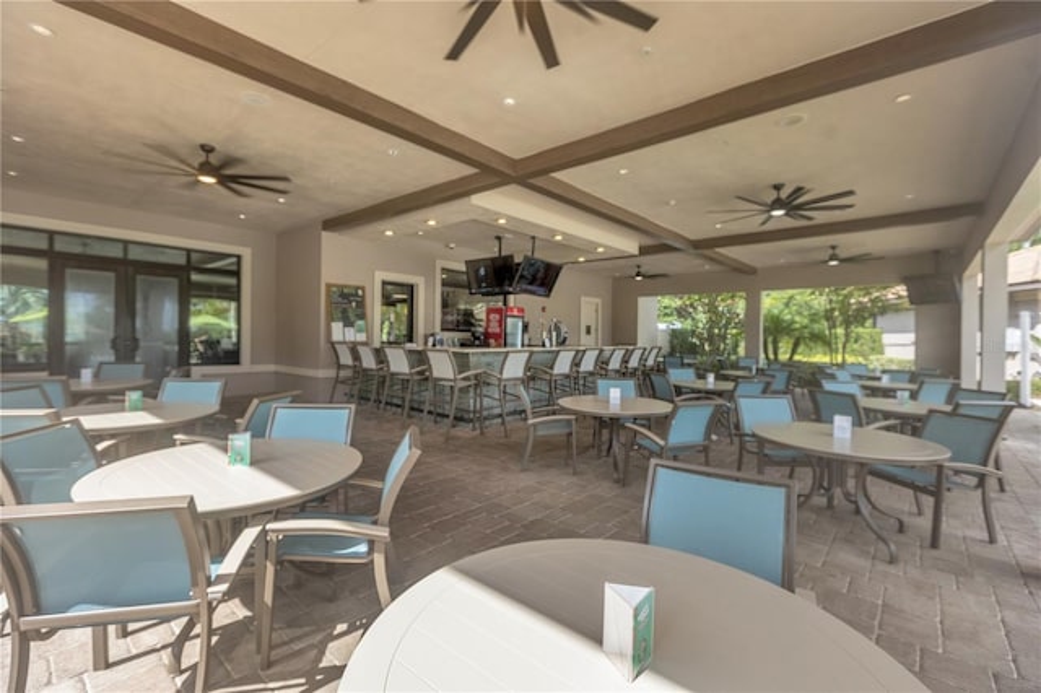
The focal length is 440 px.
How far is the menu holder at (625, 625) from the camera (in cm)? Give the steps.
Edge pixels: (630, 585), (628, 681)
Actual size ≈ 18.1 cm
Apparent size = √((630 - 628)² + (681 - 585)²) = 96 px
Depth = focal length · actual size / apparent size = 440 · 18.1 / 96 = 83.0 cm
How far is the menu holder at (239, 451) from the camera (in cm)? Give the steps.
Edge pixels: (239, 432), (239, 465)
Actual size ≈ 14.9 cm
Apparent size = 465 - 432 = 33 px
Depth = focal length · actual size / apparent size = 440 · 14.9 / 33 = 198.7 cm
